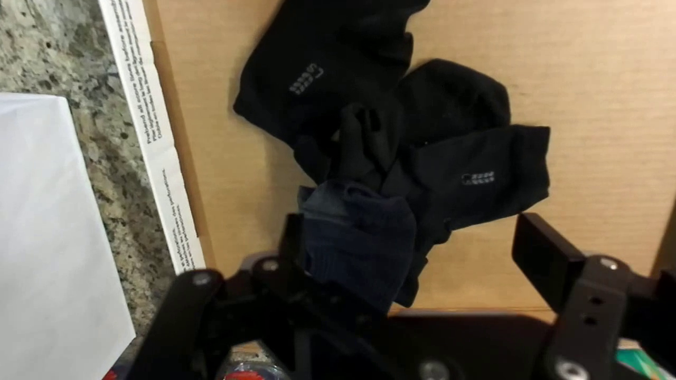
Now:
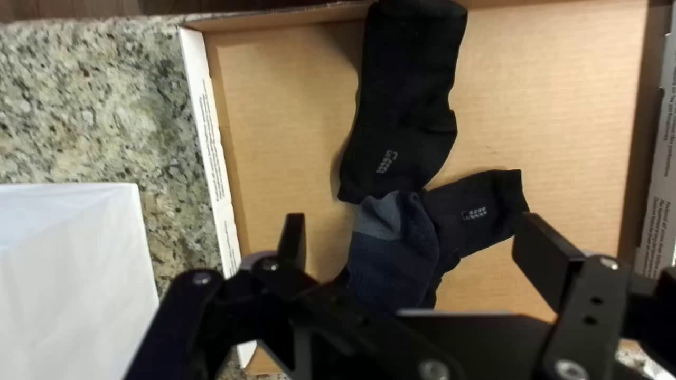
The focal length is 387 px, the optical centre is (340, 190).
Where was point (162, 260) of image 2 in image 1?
[110, 198]
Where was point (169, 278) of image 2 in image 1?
[118, 219]
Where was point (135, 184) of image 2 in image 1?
[64, 99]
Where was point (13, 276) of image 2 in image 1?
out of view
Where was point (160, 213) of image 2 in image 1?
[102, 138]
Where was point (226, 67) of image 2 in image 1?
out of view
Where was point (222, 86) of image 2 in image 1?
out of view
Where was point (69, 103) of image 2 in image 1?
out of view
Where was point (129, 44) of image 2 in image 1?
out of view
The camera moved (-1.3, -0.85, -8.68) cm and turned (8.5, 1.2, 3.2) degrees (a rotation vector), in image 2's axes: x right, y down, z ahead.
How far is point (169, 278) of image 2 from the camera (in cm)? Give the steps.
In image 1: (118, 219)
Lens distortion: small
Without the rotation = (118, 219) rotated by (-8.5, -1.2, -3.2) degrees = (105, 292)
Disparity in x = 105 − 169 = -64 px
Pixels from centre = 105 − 340 = -235 px
Depth = (focal length × move right − pixels from centre × move ahead) / disparity = (387 × (-1.3) − (-235) × (-8.68)) / (-64) = (-503.1 − 2039.8) / (-64) = -2542.9 / (-64) = 39.7 cm
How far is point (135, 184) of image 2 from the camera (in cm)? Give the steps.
In image 1: (64, 99)
Lens distortion: small
Without the rotation = (64, 99) rotated by (-8.5, -1.2, -3.2) degrees = (54, 173)
Disparity in x = 54 − 135 = -81 px
Pixels from centre = 54 − 340 = -286 px
Depth = (focal length × move right − pixels from centre × move ahead) / disparity = (387 × (-1.3) − (-286) × (-8.68)) / (-81) = (-503.1 − 2482.48) / (-81) = -2985.58 / (-81) = 36.9 cm
